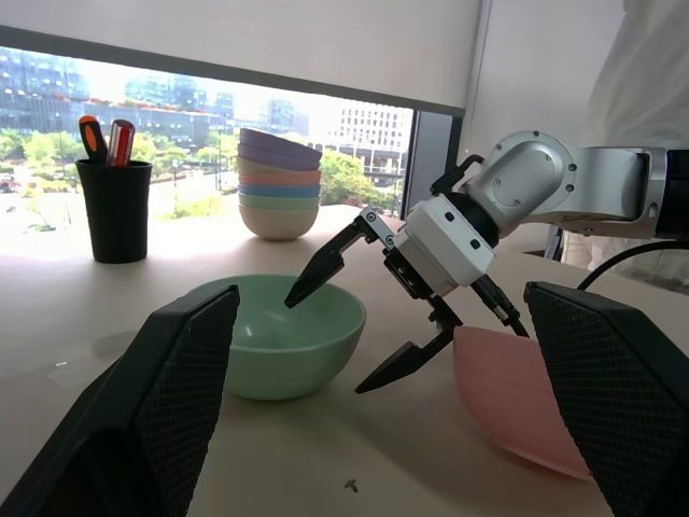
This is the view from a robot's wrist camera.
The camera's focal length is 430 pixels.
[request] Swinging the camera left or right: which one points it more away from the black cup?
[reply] right
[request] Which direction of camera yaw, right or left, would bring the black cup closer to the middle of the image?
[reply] left
